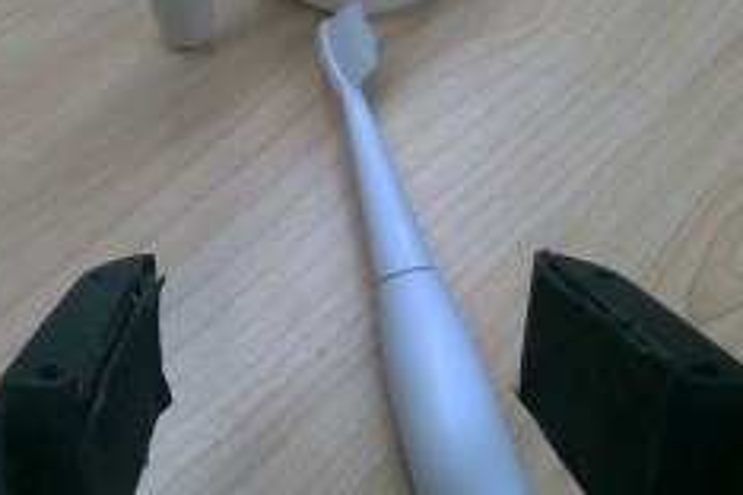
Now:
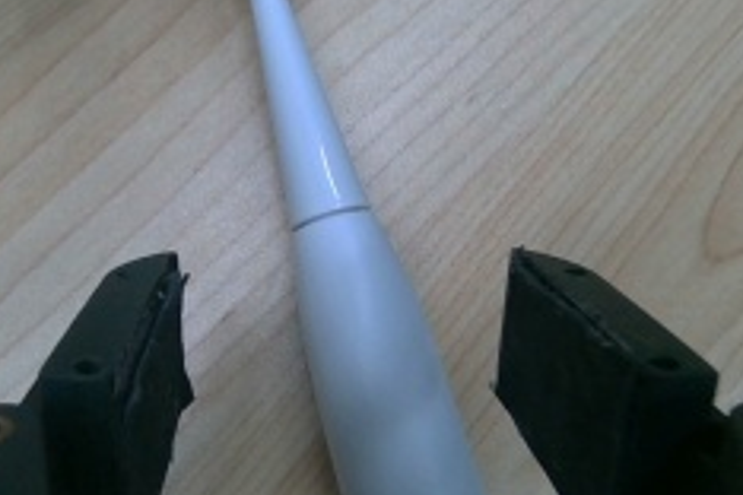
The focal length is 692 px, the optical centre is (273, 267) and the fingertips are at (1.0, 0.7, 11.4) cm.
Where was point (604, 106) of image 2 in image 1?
[607, 204]
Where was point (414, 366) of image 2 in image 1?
[471, 387]
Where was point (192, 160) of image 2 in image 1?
[296, 233]
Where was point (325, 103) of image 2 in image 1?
[400, 191]
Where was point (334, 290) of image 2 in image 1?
[409, 330]
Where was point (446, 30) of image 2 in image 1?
[486, 145]
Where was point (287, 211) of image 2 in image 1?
[371, 271]
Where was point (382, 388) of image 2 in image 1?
[447, 399]
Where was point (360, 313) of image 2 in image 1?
[429, 347]
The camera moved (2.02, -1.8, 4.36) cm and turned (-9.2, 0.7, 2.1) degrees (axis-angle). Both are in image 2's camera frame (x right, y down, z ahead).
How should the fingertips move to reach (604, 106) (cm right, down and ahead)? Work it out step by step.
In image 1: (607, 204)
Lens distortion: small
With the camera's turn undone = (607, 204) rotated by (9.2, -0.7, -2.1) degrees = (602, 78)
Parallax in y = 78 − 106 = -28 px
Pixels from centre = 78 − 267 = -189 px
Depth = (focal length × move down − pixels from centre × move ahead) / parallax = (692 × (-1.8) − (-189) × 4.36) / (-28) = (-1245.6 − (-824.04)) / (-28) = -421.56 / (-28) = 15.1 cm
Right of the camera = (x − centre x) × depth / focal length = (604 − 273) × 15.1 / 692 = 7.2 cm
Down from the camera = (y − centre y) × depth / focal length = (106 − 267) × 15.1 / 692 = -3.5 cm
From the fingertips = (right, down, depth) − fingertips = (7.2, -3.5, 15.1) − (1.0, 0.7, 11.4) = (6.2, -4.2, 3.7) cm
Is that point where the fingertips would close? no
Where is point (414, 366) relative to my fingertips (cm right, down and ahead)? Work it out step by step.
In image 1: (471, 387)
Lens distortion: small
With the camera's turn undone = (471, 387) rotated by (9.2, -0.7, -2.1) degrees = (461, 267)
Parallax in y = 267 − 366 = -99 px
Pixels from centre = 267 − 267 = 0 px
Depth = (focal length × move down − pixels from centre × move ahead) / parallax = (692 × (-1.8) − 0 × 4.36) / (-99) = (-1245.6 − 0) / (-99) = -1245.6 / (-99) = 12.6 cm
Right of the camera = (x − centre x) × depth / focal length = (414 − 273) × 12.6 / 692 = 2.6 cm
Down from the camera = (y − centre y) × depth / focal length = (366 − 267) × 12.6 / 692 = 1.8 cm
From the fingertips = (right, down, depth) − fingertips = (2.6, 1.8, 12.6) − (1.0, 0.7, 11.4) = (1.6, 1.1, 1.2) cm
Is that point where the fingertips would close? maybe
